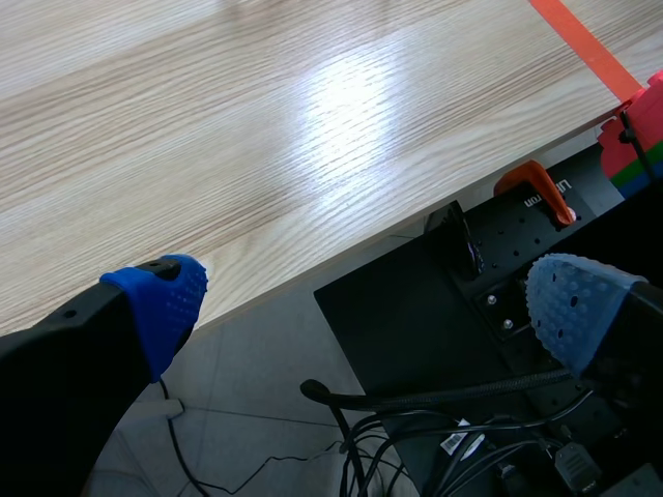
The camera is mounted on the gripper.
- estimated depth of pixel <46, 378>: 6 centimeters
- measured depth of pixel <448, 286>: 46 centimeters
- farther from viewpoint pixel <637, 478> vs pixel <138, 175>: Pixel <637, 478>
- pixel <314, 68> depth: 27 centimeters
- nearest pick (pixel <358, 297>, pixel <464, 114>): Pixel <464, 114>
